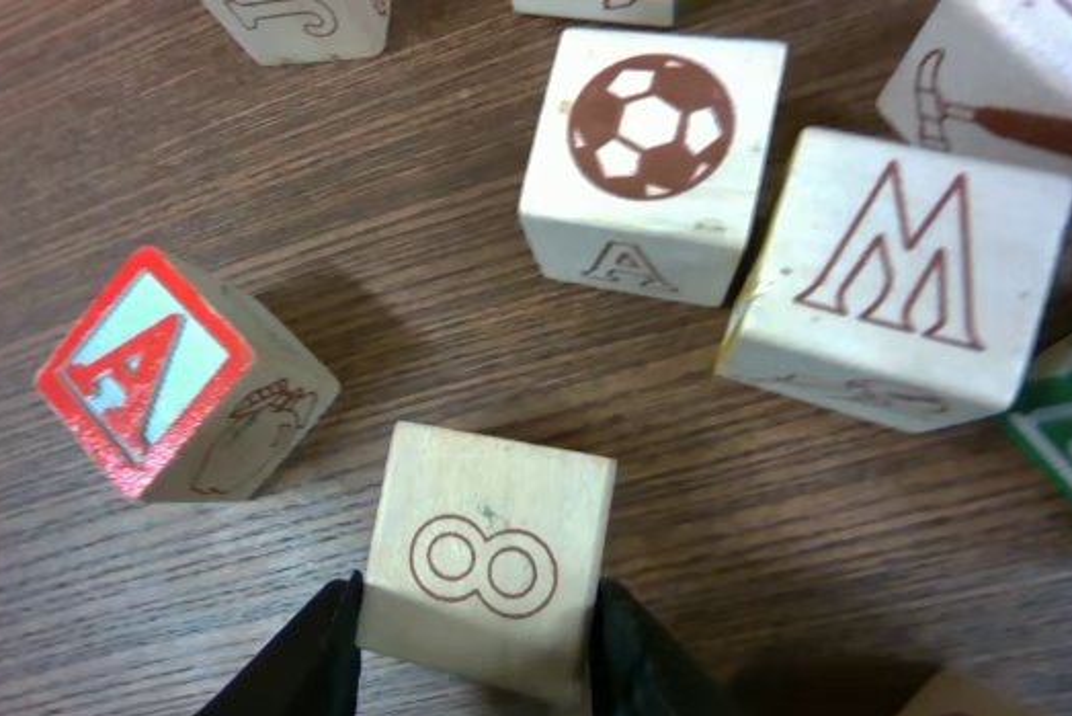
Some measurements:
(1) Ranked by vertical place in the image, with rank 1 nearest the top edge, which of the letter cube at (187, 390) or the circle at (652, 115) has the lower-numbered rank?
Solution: The circle
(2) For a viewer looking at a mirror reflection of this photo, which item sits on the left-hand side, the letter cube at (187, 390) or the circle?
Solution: The circle
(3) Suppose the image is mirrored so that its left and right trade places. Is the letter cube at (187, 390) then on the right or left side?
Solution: Right
